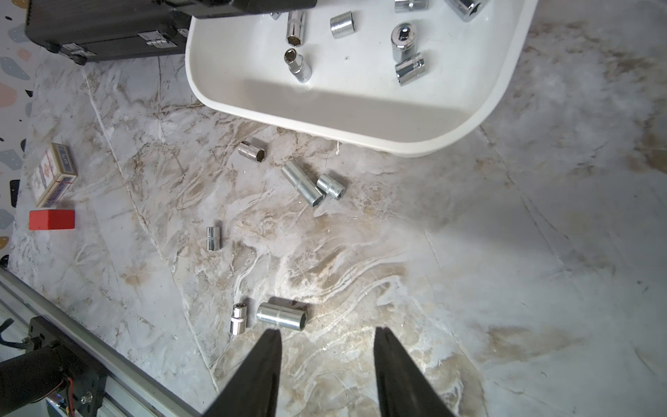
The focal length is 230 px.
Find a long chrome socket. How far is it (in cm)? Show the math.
Location: (293, 172)
Opposite edges: (285, 164), (319, 203)
Apparent span = √((319 − 285)² + (203 − 164)²) = 52 px
Physical span ≈ 5.0 cm
Distance from the camera = focal length × physical span / apparent span = 230 × 5.0 / 52 = 22.1 cm
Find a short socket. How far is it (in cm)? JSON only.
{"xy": [404, 33], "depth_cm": 18.7}
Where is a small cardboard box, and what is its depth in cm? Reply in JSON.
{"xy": [52, 178], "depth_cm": 36.6}
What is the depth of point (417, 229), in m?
0.196
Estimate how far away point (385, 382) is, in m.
0.079
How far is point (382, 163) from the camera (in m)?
0.208
